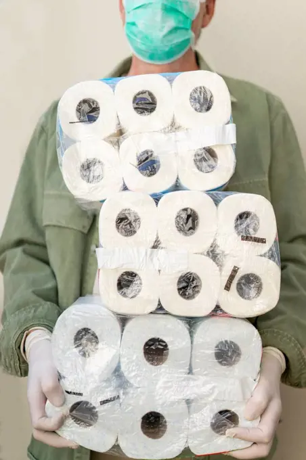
Prompt: How wide is the toilet paper roll located at (86, 343), so I know how far to open the claw, in cm?
Response: Approximately 10.7 cm.

Prompt: Could you tell me whether the plastic wrapped toilet paper package located at (153, 381) would fit into a gap 40 cm wide?
Response: Yes.

